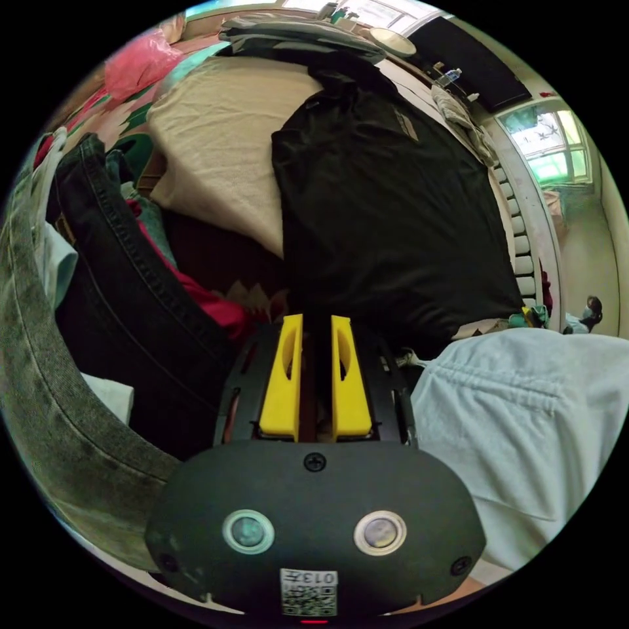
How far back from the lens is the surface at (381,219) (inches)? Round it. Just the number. 7
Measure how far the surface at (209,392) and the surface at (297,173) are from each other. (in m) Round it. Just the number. 0.21
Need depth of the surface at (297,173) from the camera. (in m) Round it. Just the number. 0.15
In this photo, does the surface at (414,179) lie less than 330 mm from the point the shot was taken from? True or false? True
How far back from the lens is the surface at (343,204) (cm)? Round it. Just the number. 16
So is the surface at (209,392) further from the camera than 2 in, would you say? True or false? True
